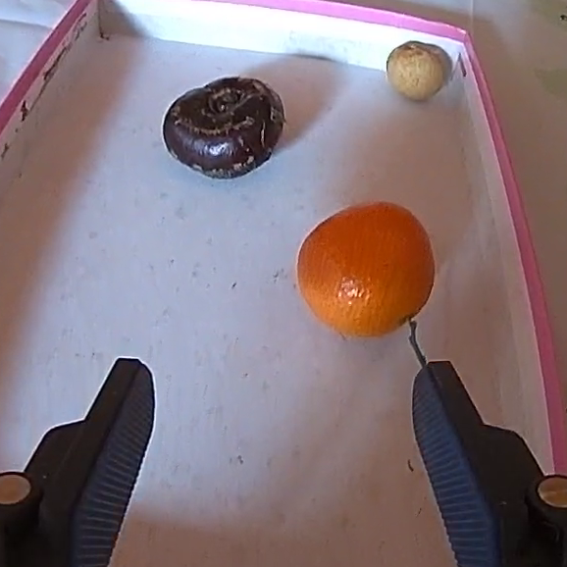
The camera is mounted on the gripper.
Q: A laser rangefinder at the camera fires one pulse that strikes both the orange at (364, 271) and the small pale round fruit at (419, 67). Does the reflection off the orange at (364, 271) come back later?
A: no
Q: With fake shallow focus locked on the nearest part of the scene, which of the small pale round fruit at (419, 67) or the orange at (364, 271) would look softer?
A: the small pale round fruit
